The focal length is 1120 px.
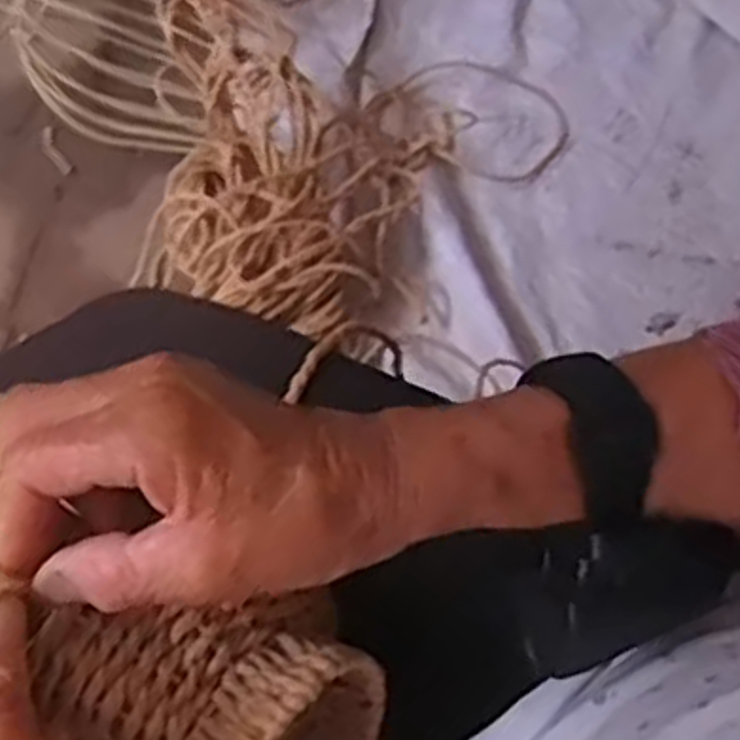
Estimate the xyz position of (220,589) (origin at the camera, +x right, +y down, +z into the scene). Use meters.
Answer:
(-0.043, 0.063, 0.317)

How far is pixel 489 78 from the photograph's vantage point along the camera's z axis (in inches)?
46.26

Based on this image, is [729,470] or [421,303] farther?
[421,303]

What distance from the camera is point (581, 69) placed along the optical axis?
1216mm

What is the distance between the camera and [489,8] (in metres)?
1.217

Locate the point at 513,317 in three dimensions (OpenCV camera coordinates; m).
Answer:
(0.131, -0.048, 1.039)

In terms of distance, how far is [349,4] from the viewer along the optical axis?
122.1cm

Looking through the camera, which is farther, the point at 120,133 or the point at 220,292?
the point at 120,133

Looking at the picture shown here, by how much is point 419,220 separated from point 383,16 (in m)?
0.307

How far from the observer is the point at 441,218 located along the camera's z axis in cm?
105.5

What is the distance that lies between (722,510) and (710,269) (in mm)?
771

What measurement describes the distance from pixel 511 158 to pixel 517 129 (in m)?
0.036

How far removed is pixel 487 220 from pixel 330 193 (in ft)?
0.589

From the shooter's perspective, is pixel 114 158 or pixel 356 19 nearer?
pixel 114 158

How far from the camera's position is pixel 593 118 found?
118.5 centimetres

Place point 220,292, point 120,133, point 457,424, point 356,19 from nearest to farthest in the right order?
point 457,424
point 220,292
point 120,133
point 356,19

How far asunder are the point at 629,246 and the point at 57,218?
1.812 ft

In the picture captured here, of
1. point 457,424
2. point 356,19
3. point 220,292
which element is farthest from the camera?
point 356,19

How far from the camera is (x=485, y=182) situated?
1.113 m

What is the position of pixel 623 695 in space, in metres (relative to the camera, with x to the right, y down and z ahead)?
(0.084, 0.107, 0.367)

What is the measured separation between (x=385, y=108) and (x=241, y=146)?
21.0cm

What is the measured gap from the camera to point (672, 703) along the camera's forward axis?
346 mm

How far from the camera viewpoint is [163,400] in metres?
0.320
